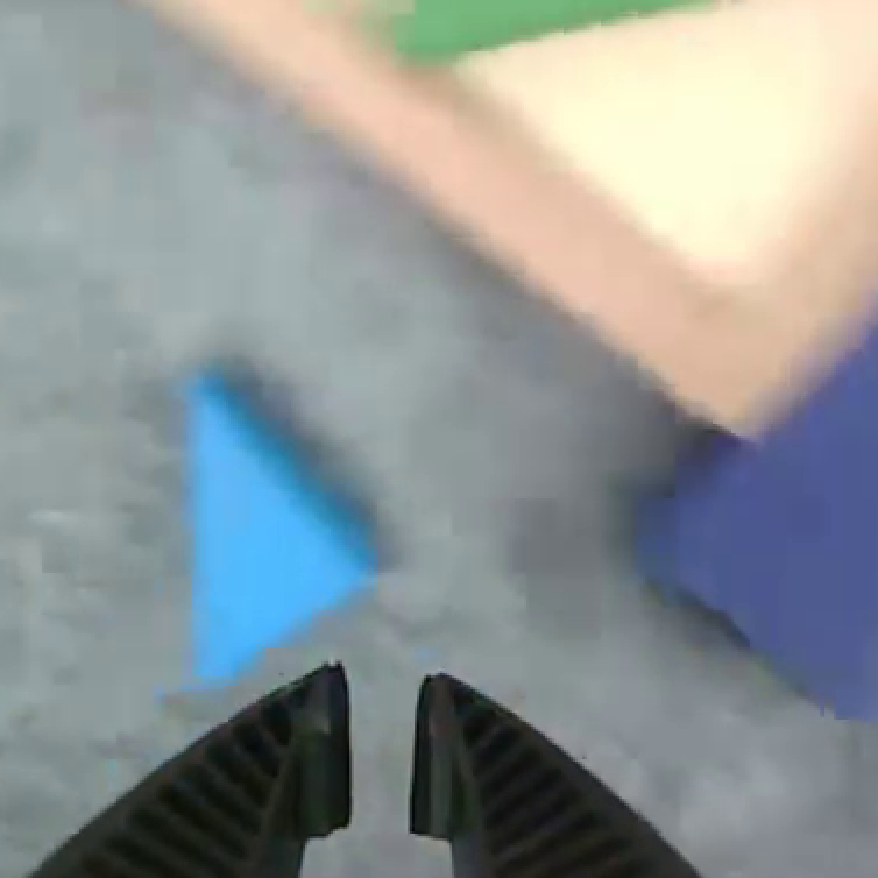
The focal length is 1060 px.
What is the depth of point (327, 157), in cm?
12.6
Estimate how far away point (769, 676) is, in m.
0.16
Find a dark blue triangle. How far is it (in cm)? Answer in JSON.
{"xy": [811, 548], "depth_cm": 14.3}
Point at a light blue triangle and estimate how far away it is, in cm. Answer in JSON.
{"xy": [257, 539], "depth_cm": 13.9}
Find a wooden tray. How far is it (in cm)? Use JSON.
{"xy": [602, 257], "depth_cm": 12.4}
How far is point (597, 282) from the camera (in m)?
0.12
